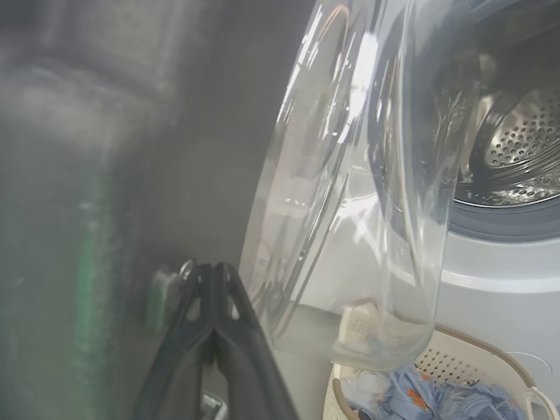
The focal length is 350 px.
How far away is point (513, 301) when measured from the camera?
0.559 meters

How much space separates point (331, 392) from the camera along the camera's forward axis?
1.622 ft

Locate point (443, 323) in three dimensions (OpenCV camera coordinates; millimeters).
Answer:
(256, 180, 607)

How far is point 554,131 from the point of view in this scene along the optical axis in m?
0.703

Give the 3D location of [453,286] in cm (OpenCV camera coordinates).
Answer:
(25.1, 11.3, 56.7)

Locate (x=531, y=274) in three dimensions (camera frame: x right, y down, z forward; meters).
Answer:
(0.349, 0.090, 0.548)

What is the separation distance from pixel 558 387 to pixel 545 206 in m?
0.335

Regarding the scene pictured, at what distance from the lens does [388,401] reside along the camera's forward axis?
0.551m

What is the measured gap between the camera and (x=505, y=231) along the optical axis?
0.525 metres

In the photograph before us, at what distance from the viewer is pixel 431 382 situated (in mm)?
583

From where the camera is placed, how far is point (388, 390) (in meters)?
0.562

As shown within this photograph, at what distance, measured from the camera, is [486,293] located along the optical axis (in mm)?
564

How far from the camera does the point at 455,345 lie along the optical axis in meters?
0.606

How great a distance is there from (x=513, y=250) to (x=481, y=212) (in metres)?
0.071
